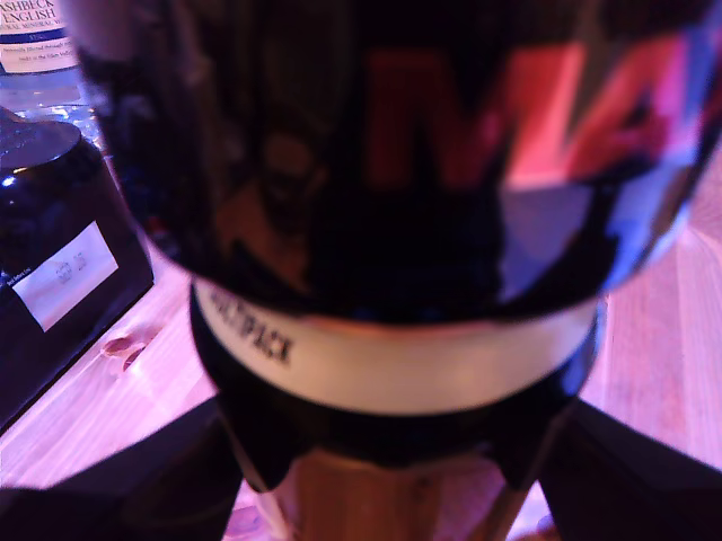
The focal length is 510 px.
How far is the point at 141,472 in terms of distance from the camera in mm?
85

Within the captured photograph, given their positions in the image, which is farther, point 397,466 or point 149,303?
point 149,303

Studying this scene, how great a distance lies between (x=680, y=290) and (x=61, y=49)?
1.744ft

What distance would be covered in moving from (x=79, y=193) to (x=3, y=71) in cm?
22.5

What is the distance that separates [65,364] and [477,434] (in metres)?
0.332

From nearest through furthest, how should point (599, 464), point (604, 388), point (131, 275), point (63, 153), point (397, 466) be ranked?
point (397, 466) → point (599, 464) → point (63, 153) → point (604, 388) → point (131, 275)

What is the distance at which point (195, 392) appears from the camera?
31.3 cm

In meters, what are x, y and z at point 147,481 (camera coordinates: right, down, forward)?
(-0.036, 0.033, 0.082)

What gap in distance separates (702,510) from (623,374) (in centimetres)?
28.4

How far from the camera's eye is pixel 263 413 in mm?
65

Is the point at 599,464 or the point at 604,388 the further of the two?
the point at 604,388

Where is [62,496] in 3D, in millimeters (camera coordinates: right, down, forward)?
(-39, 28, 64)

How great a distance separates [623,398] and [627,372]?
0.070 feet

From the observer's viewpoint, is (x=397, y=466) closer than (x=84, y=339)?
Yes

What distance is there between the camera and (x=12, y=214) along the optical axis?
0.270 metres

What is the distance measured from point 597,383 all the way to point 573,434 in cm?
24.4

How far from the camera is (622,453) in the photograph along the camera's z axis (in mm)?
87

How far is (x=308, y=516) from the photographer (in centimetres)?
8.1

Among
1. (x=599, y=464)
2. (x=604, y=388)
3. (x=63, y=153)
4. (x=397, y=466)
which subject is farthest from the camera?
(x=604, y=388)

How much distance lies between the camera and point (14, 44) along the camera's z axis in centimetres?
41.5

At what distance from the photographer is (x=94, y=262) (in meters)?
0.321

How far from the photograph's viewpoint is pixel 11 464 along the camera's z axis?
0.281 metres

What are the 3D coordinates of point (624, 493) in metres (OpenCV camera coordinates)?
(0.042, 0.036, 0.084)
